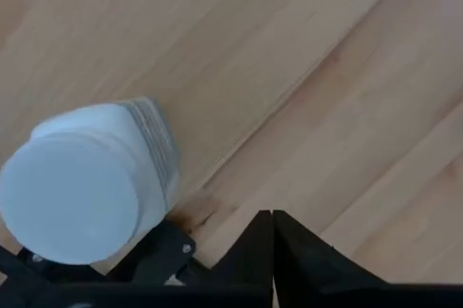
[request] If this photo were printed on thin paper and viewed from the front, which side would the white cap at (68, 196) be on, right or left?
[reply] Left.
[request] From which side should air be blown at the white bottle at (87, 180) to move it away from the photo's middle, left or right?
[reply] Right.
